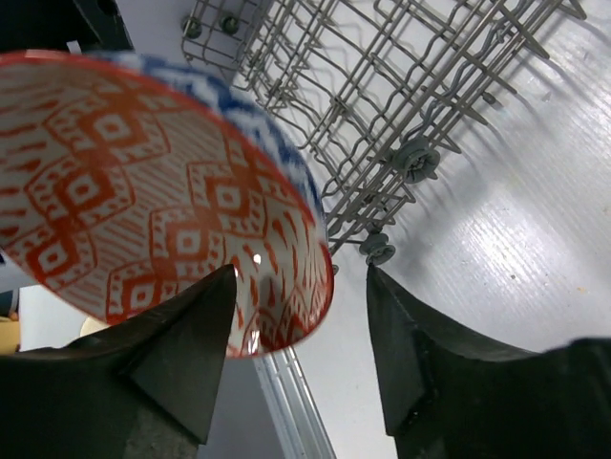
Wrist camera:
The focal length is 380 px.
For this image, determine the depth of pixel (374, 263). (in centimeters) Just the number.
34.1
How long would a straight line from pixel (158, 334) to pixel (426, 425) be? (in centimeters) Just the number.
5.7
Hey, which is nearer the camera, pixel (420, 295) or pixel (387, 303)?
pixel (387, 303)
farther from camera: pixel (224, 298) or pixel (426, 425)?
pixel (224, 298)
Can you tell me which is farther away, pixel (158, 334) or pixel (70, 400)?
pixel (158, 334)
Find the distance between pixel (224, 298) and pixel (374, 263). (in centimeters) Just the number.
23.0
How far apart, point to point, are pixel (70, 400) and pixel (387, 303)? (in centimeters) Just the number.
7.5
